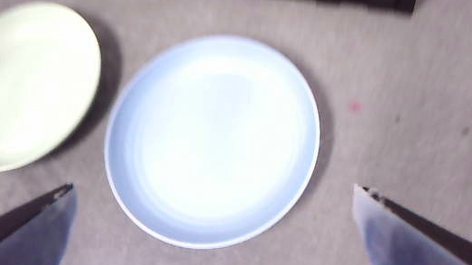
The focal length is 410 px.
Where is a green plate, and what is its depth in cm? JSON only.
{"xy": [17, 85], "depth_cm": 46.7}
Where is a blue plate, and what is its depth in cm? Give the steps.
Position in the image: (213, 138)
Opposite edges: (212, 36), (212, 248)
Apparent size = 248 - 36 = 212 px
Actual size ~ 20.2 cm
Depth = focal length * actual size / apparent size = 410 * 20.2 / 212 = 39.1 cm
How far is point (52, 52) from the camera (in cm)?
47.1
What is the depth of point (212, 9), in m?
0.443
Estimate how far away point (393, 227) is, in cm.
9.0
